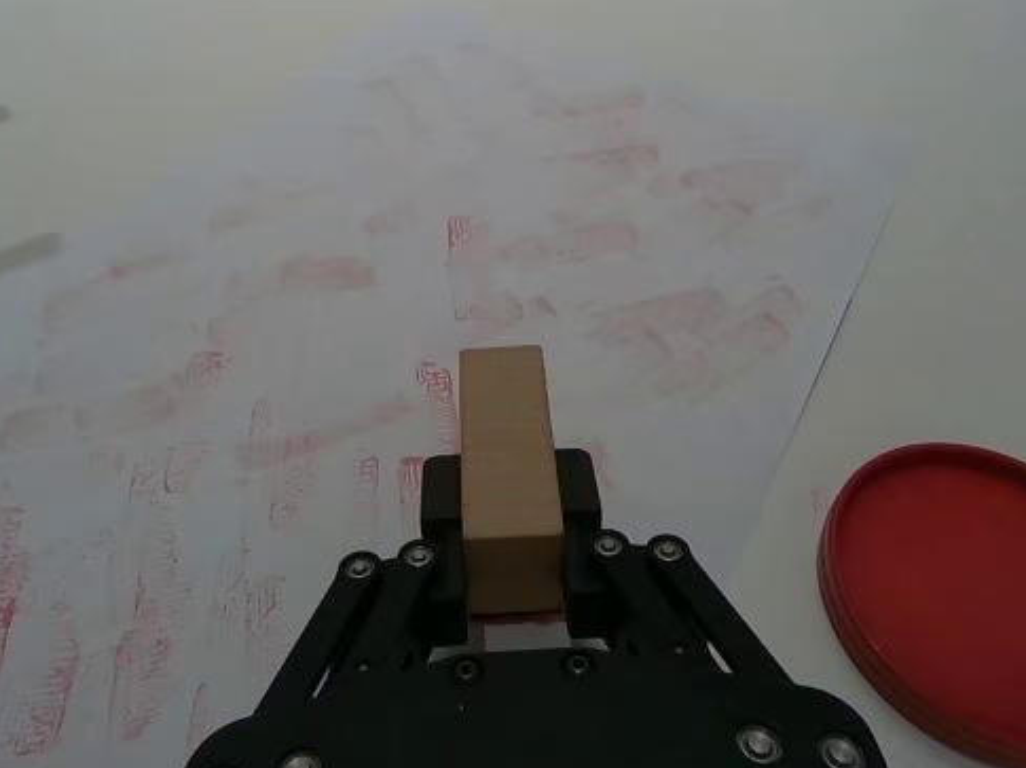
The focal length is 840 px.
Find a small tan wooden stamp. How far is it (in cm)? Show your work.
Location: (504, 424)
Edges: (506, 348), (514, 614)
Span in the image = √((514 - 506)² + (614 - 348)²) = 266 px
Real span ≈ 5.3 cm
Distance from the camera = focal length · real span / span in the image = 840 · 5.3 / 266 = 16.7 cm
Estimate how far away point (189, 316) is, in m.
0.235
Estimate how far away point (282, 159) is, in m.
0.284
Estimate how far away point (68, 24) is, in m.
0.349
